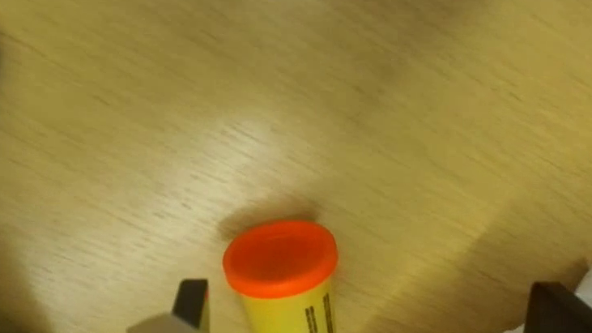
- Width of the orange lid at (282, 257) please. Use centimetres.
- 4.9 centimetres
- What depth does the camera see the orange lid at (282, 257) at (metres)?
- 0.259 metres
